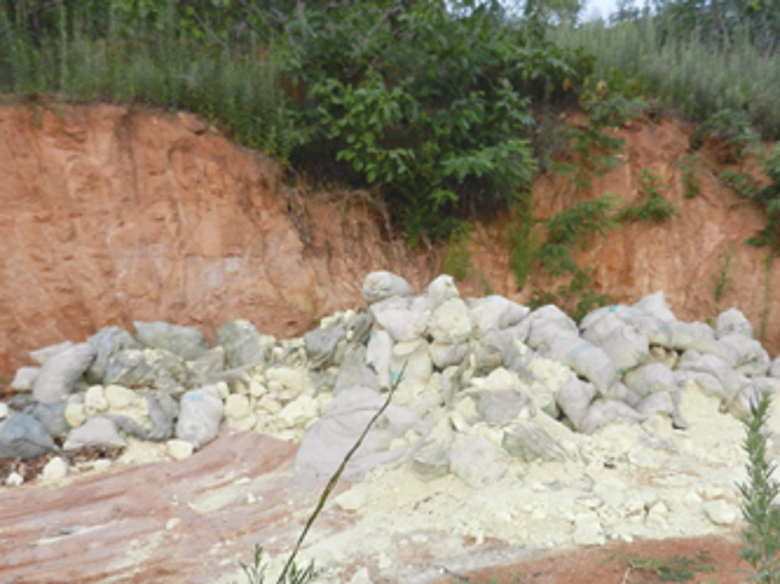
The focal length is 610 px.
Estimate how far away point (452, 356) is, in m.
5.148
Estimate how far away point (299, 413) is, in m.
5.047
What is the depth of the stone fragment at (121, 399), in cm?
497.3
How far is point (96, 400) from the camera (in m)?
4.914
